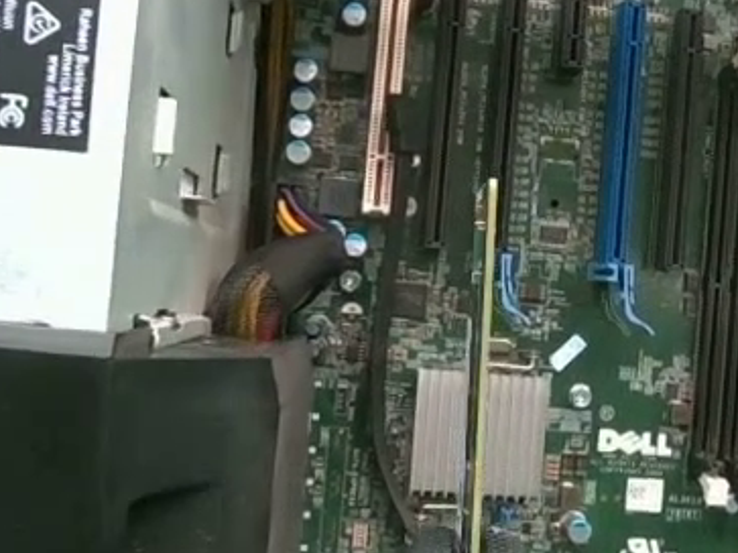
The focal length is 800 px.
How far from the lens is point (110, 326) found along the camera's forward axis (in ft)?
0.427

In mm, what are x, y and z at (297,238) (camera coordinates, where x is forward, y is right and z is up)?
(212, -18, 10)

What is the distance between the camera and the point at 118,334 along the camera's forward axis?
0.129 m

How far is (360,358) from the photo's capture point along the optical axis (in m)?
0.273

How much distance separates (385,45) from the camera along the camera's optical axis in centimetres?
26.0

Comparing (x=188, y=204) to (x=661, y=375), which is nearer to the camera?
(x=188, y=204)

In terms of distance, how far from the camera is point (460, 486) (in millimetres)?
265

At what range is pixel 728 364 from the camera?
271mm

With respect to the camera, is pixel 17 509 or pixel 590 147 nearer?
pixel 17 509

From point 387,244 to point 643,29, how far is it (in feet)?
0.376

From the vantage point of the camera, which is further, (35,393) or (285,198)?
(285,198)

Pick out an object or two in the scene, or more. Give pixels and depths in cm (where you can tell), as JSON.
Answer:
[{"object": "finned heatsink", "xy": [440, 436], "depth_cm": 26.4}, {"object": "ram", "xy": [482, 389]}]

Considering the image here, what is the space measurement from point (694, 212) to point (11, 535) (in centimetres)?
23.5

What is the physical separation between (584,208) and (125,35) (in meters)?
0.186

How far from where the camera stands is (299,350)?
0.226m

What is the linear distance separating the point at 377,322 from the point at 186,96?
0.115 metres

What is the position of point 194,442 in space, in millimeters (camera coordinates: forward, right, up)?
(141, -30, -29)

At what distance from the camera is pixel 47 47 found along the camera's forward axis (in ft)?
0.418
